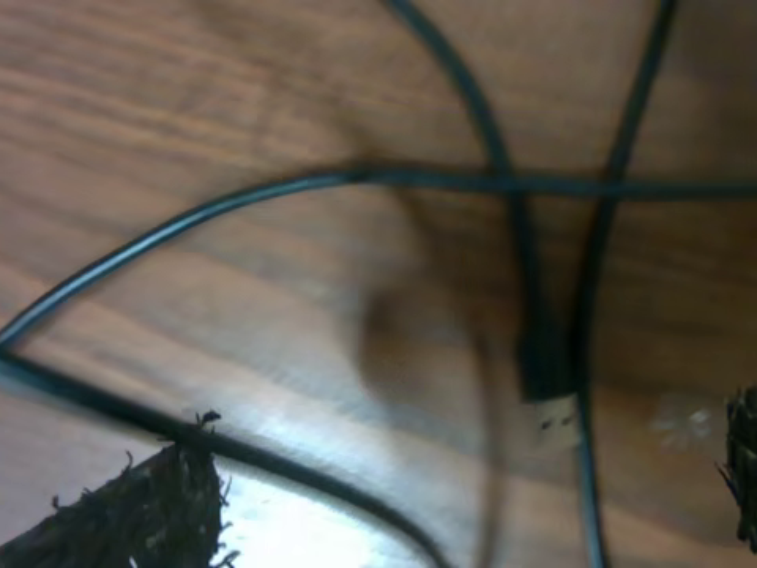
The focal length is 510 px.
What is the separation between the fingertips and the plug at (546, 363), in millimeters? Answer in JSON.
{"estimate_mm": 55}
